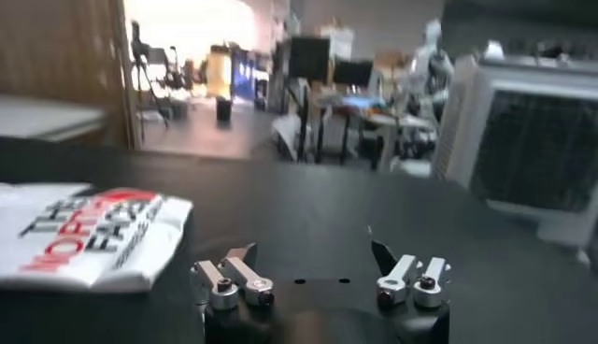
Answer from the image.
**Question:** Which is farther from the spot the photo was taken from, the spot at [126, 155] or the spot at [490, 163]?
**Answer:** The spot at [490, 163]

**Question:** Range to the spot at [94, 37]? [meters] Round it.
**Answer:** 1.36 m

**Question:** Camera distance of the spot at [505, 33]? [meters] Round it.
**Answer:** 5.80 m

